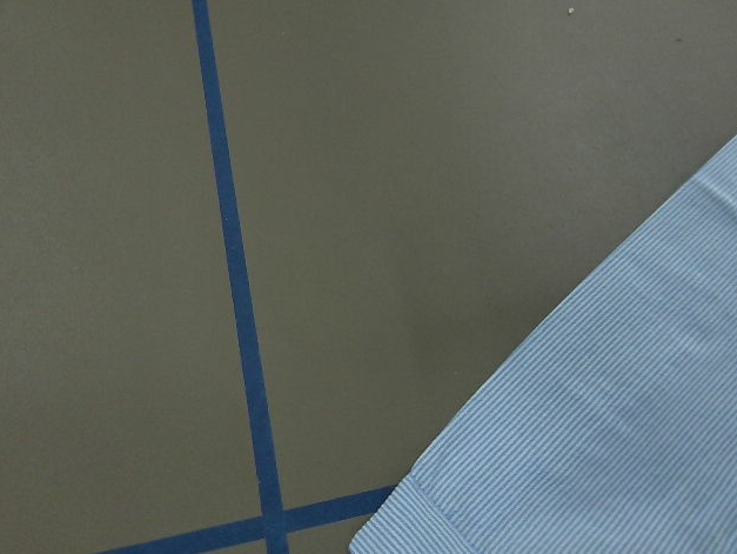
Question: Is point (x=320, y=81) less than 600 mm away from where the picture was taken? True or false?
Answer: true

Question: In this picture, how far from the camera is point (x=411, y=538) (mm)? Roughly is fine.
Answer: 248 mm

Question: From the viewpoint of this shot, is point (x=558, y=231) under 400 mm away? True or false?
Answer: true

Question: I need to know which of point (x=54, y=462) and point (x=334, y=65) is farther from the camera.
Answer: point (x=334, y=65)

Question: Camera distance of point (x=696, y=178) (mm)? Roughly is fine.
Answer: 329 mm

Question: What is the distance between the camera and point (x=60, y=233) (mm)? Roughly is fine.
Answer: 310 mm

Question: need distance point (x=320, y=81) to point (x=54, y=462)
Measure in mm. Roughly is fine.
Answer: 263 mm

